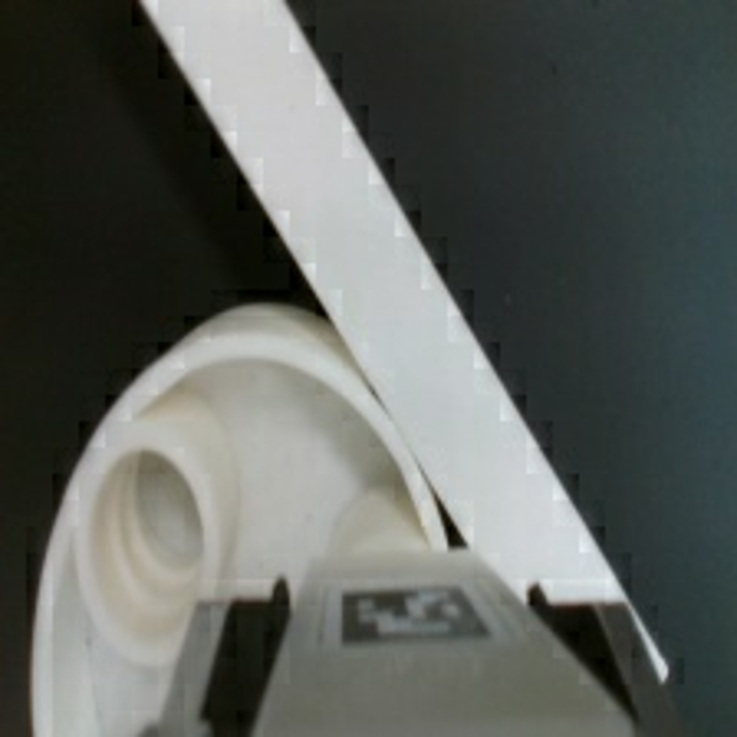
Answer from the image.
i need the depth for the spot at (528, 458)
12.0cm
In terms of depth, which comes first from the camera: the spot at (491, 485) or the spot at (689, 560)?
the spot at (491, 485)
How far is it from the spot at (491, 485) over to the spot at (485, 370)?
1.5cm
Give me the range from the camera to the spot at (337, 439).
13.8cm
